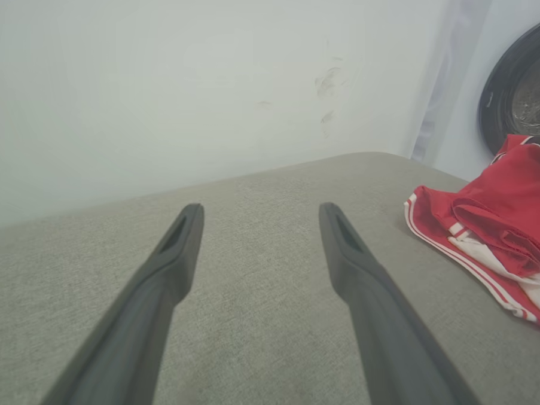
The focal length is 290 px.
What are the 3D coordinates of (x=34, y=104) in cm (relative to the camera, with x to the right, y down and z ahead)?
(-34.7, -14.4, 41.8)

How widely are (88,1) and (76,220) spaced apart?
1.047ft

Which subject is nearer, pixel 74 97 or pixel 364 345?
pixel 364 345

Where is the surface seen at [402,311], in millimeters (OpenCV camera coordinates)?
(30, 24, 65)

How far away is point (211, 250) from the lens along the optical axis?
0.282 m

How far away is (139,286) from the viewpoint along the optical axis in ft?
0.240

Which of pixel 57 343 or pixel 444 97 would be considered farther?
pixel 444 97

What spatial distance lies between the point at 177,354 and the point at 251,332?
0.163 ft

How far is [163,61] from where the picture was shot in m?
0.493

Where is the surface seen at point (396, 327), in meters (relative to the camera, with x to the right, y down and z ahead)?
(0.027, 0.027, 0.063)

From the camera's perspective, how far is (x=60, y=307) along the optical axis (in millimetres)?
213

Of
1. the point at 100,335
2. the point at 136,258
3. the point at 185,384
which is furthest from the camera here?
the point at 136,258

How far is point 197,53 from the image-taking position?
518 mm

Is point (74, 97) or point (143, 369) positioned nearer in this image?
point (143, 369)

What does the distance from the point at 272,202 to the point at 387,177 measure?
22.3 cm

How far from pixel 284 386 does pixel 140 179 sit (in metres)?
0.489

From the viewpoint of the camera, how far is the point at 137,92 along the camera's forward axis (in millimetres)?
492

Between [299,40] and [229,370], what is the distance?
0.645 metres

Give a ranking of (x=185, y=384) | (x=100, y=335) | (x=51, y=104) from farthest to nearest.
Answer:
(x=51, y=104)
(x=185, y=384)
(x=100, y=335)

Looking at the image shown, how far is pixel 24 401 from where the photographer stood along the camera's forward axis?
6.19 inches

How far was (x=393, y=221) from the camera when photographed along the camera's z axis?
35.4cm

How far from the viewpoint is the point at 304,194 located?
1.318 feet

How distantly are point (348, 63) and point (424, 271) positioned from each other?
63.6cm
